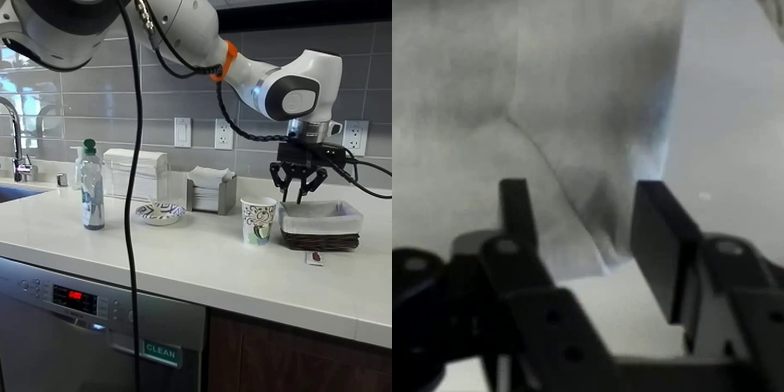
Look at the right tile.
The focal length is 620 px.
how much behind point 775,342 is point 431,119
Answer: 0.139 m
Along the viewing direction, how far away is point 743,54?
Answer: 0.270 m
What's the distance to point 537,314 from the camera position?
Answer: 0.099 m
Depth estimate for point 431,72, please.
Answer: 0.227 m
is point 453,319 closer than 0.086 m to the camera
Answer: No
